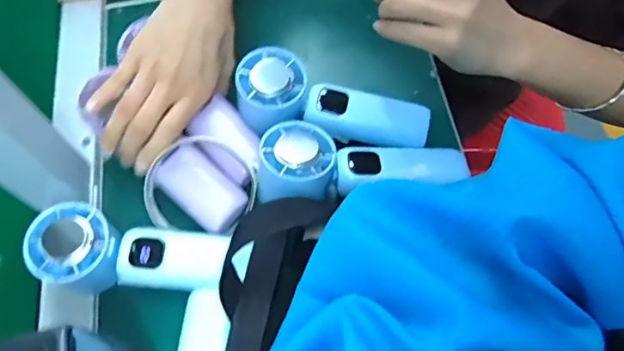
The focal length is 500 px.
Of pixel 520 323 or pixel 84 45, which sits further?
pixel 84 45

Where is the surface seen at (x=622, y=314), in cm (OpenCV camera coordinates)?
(13.6, 6.1, 21.6)

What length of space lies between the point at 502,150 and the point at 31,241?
30.7 centimetres

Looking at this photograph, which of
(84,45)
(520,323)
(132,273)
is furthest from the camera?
(84,45)

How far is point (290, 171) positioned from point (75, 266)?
0.158 m

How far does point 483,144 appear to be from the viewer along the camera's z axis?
68.2cm

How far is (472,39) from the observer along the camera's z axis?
1.028 feet

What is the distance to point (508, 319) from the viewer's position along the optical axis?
21.2cm

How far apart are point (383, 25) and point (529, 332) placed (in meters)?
0.211

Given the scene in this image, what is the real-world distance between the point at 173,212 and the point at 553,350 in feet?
0.924

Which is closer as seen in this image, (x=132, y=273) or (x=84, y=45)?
(x=132, y=273)

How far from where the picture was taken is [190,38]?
1.201ft

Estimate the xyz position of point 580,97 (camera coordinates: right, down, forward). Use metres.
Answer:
(0.197, -0.057, 0.363)

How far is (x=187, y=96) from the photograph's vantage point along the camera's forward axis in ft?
1.223

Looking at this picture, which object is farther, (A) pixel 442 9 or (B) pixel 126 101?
(B) pixel 126 101

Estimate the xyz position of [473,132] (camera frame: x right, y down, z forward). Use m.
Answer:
(0.221, -0.058, 0.678)

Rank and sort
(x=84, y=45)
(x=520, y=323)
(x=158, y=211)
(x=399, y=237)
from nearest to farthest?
(x=520, y=323) → (x=399, y=237) → (x=158, y=211) → (x=84, y=45)

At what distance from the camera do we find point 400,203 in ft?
0.869

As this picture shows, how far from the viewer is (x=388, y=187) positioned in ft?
0.895

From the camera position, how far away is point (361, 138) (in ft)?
1.295

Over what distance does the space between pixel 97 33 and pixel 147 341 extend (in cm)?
29.3

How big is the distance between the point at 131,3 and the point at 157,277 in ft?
0.952

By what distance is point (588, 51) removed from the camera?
0.358 meters
